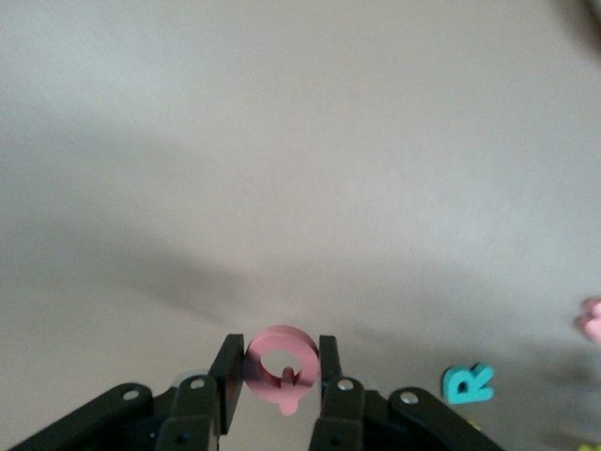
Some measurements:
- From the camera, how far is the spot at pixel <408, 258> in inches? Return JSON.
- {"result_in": 10.0}
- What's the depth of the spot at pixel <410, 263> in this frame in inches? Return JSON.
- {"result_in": 10.0}
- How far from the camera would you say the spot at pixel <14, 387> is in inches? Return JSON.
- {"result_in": 9.4}
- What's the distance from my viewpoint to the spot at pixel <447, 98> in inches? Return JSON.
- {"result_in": 9.5}
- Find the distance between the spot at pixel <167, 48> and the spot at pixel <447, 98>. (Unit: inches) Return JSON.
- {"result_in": 7.1}
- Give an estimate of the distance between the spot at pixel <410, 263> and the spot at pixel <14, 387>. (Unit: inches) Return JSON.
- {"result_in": 11.0}
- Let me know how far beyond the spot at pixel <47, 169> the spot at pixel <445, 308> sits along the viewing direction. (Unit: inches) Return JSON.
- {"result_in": 1.5}
